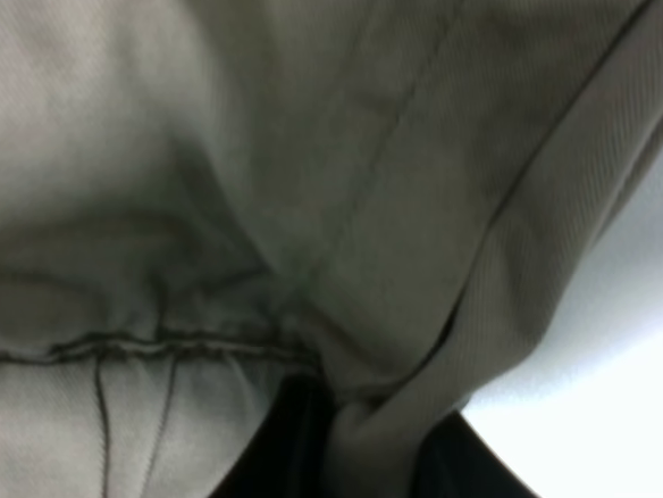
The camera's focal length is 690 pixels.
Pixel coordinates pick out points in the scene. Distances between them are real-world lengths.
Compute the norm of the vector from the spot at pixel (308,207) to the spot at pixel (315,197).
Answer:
0.2 cm
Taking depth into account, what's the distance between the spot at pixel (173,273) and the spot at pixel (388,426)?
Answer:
4.3 cm
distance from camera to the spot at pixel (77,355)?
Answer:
11.4 cm
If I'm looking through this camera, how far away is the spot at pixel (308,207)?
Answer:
10.9 cm
